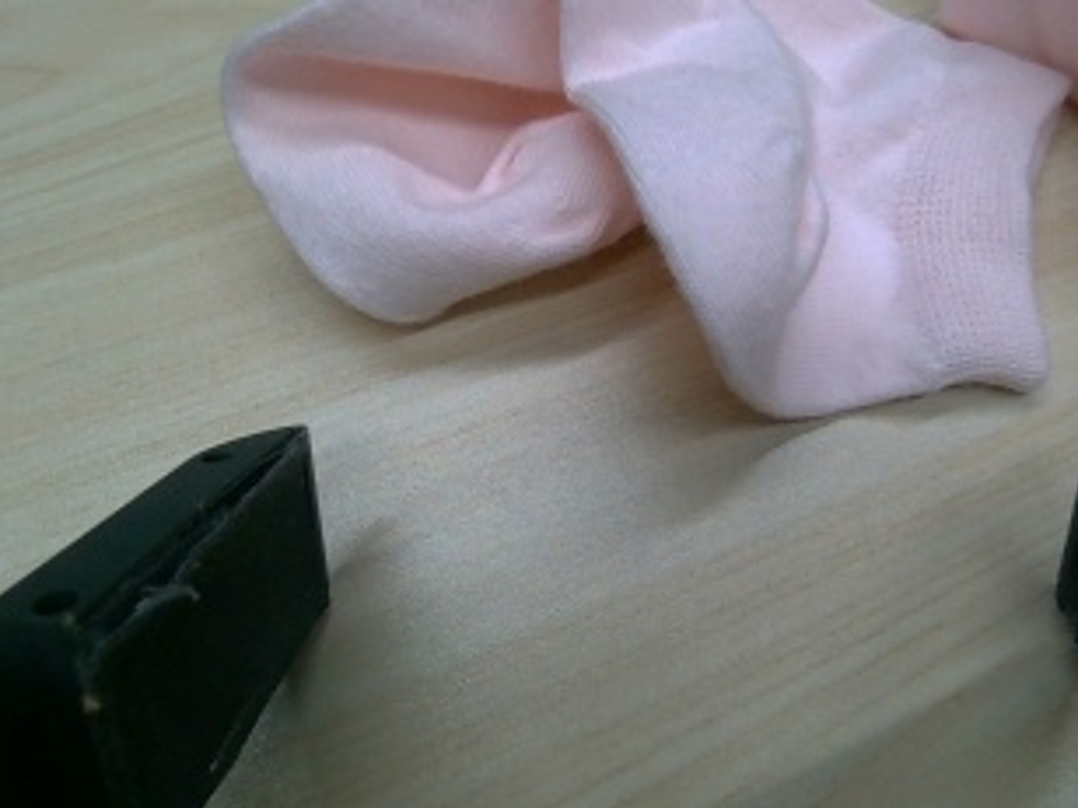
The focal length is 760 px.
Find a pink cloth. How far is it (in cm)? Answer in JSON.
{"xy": [841, 243], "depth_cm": 11.1}
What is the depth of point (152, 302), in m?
0.12
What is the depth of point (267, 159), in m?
0.10
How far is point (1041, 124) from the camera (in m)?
0.12
